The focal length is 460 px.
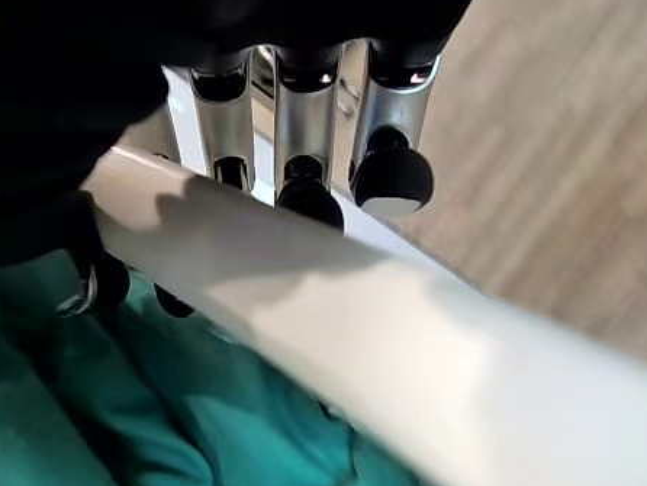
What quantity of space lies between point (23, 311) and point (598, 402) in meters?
0.132

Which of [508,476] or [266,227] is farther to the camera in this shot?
[266,227]

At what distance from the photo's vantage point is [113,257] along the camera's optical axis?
0.104m

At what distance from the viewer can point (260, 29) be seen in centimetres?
6.5

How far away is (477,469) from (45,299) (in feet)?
0.347

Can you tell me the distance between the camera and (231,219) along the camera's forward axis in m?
0.093

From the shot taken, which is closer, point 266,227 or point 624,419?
point 624,419

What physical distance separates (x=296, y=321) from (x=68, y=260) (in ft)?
0.182

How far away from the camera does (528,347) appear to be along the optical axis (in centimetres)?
7.2

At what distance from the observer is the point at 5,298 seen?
0.115 meters

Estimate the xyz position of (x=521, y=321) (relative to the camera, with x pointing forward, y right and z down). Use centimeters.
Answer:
(7.6, 3.0, 1.2)

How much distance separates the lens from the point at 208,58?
6.5 cm

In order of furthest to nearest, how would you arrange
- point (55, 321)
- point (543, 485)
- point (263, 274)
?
point (55, 321) → point (263, 274) → point (543, 485)

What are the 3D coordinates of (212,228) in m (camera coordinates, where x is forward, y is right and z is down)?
(0.093, -0.023, -0.003)

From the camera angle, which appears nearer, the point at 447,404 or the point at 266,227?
the point at 447,404

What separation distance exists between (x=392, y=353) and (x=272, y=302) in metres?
0.025

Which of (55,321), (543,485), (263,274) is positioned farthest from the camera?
(55,321)

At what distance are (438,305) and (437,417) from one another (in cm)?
1.7

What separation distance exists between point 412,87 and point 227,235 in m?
0.053

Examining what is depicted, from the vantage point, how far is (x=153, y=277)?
0.100 metres

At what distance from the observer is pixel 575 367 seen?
71 millimetres

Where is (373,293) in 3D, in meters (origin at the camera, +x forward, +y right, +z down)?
(0.080, 0.008, 0.009)

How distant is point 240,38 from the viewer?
0.065 meters
